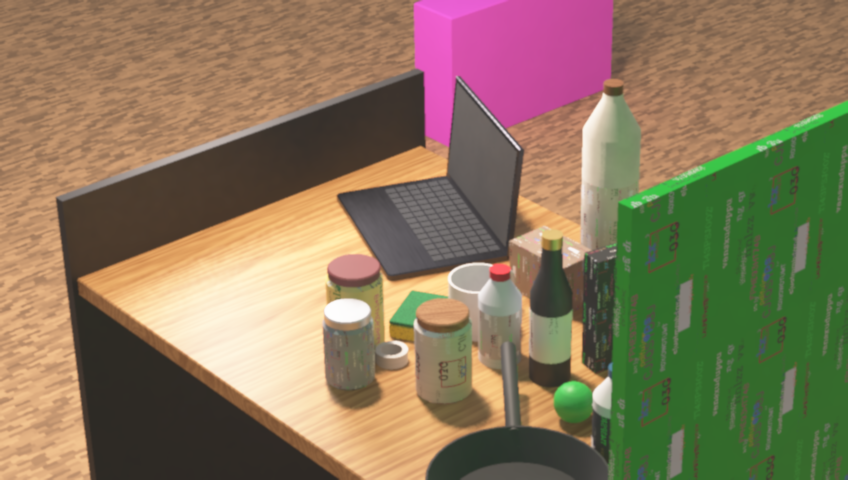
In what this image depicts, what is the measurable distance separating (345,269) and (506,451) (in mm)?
383

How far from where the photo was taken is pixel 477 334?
9.266 feet

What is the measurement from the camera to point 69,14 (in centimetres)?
581.0

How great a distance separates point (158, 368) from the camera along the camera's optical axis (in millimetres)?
3194

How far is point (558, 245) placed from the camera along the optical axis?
262.7 cm

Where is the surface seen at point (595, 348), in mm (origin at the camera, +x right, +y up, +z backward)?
(244, -154, -2725)

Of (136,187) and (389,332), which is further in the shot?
(136,187)

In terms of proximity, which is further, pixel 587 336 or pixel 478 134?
pixel 478 134

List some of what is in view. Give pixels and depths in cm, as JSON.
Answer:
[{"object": "jar", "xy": [443, 351], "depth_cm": 263.5}]

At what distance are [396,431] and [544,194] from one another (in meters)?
2.144

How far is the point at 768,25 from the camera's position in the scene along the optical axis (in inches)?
221.96

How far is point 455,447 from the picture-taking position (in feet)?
8.283

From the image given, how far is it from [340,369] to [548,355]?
293mm

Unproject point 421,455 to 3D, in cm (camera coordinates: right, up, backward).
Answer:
(-0.3, -29.0, -257.7)

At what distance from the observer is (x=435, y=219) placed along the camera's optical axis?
3.143m

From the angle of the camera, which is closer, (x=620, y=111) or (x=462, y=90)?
(x=620, y=111)

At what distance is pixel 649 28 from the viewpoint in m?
5.634

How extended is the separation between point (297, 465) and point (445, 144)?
5.325 feet
